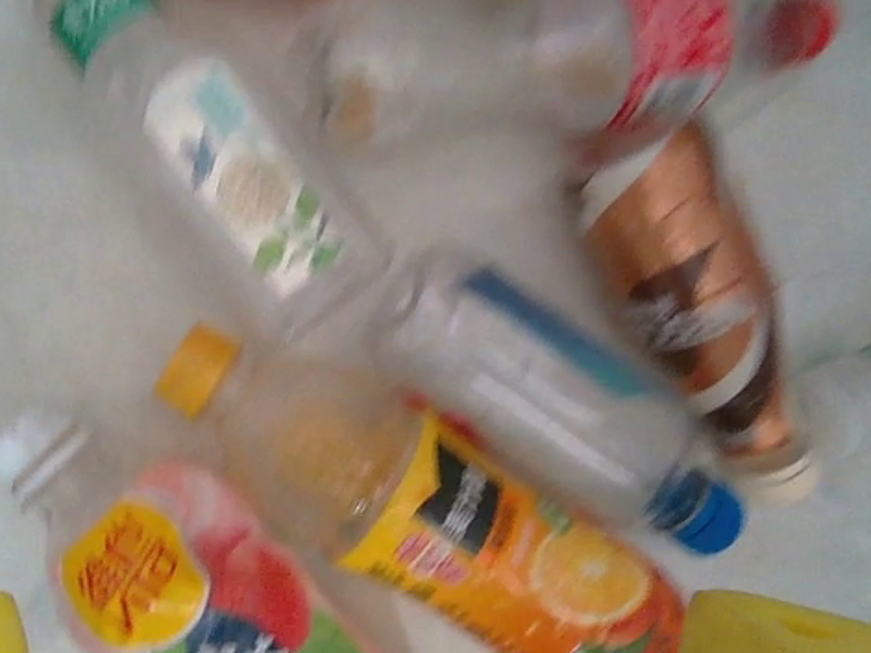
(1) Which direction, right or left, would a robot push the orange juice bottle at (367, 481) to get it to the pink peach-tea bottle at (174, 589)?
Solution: left
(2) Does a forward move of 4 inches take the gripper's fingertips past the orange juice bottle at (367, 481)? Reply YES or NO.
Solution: NO
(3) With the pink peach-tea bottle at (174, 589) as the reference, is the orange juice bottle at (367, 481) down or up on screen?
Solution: up
